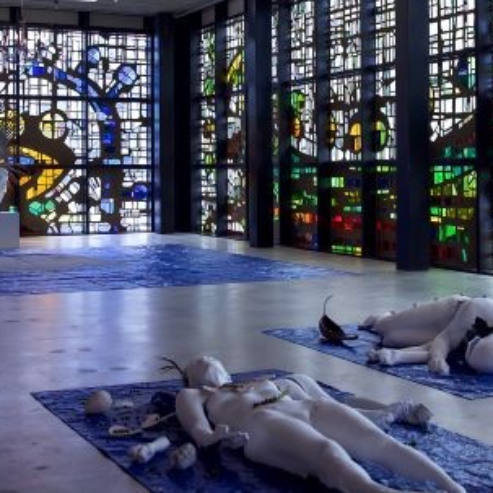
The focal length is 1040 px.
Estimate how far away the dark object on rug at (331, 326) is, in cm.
742.0
